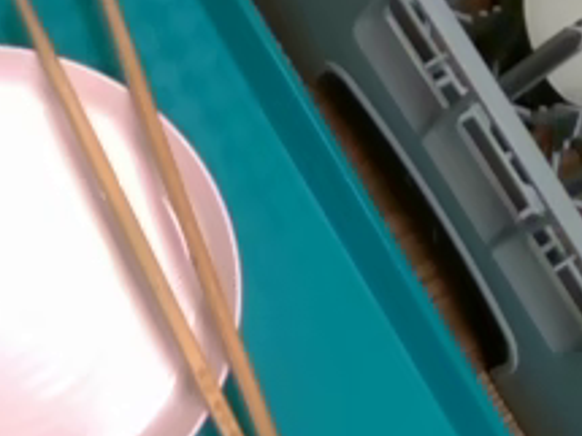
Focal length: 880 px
### I'd like the distance from the camera to pixel x=512, y=196. [inches]
13.0

### Quick one: depth of pixel x=198, y=429? [inches]
13.8

### Is it more than 29 in from the camera to pixel x=93, y=153? Return a boolean.
false

